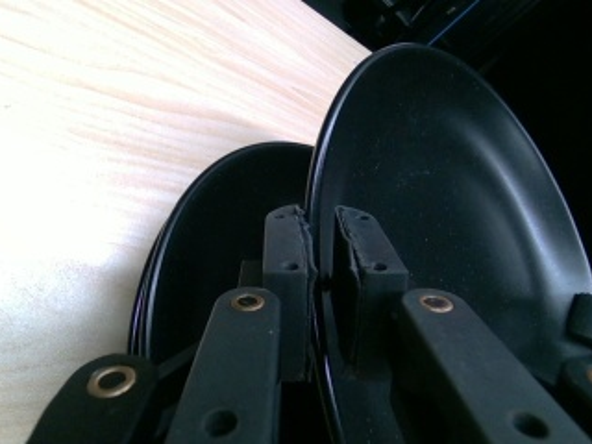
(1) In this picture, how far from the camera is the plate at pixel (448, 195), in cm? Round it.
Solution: The z-distance from the camera to the plate at pixel (448, 195) is 21 centimeters.
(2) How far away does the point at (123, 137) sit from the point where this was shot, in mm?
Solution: The point at (123, 137) is at a depth of 179 millimeters.
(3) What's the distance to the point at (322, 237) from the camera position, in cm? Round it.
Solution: The depth of the point at (322, 237) is 12 centimeters.
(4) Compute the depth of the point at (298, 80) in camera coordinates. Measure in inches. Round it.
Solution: From the lens, the point at (298, 80) is about 13 inches away.
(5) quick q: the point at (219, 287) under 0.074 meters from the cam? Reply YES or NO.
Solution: NO.
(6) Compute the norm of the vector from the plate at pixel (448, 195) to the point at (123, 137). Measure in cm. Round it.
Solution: The distance from the plate at pixel (448, 195) to the point at (123, 137) is 16 centimeters.
